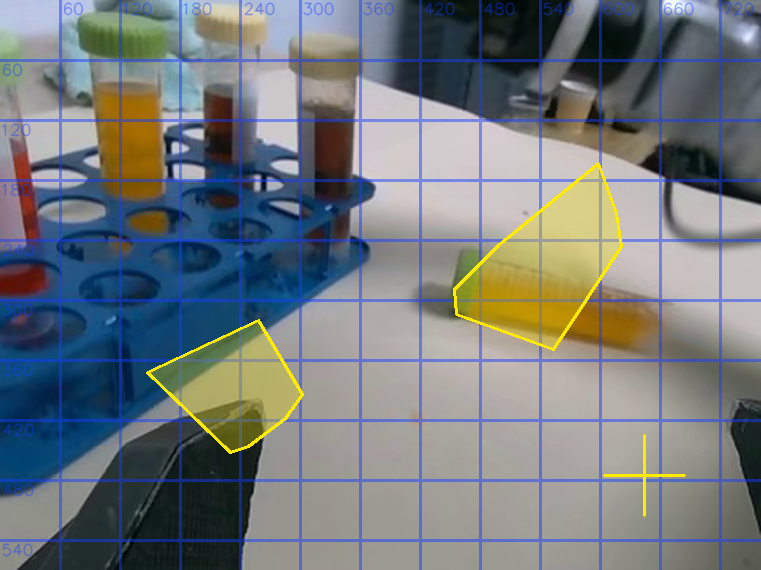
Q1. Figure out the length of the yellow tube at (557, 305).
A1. 0.110 m

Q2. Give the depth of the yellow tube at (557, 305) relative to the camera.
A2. 0.359 m

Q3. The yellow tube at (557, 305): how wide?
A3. 0.028 m

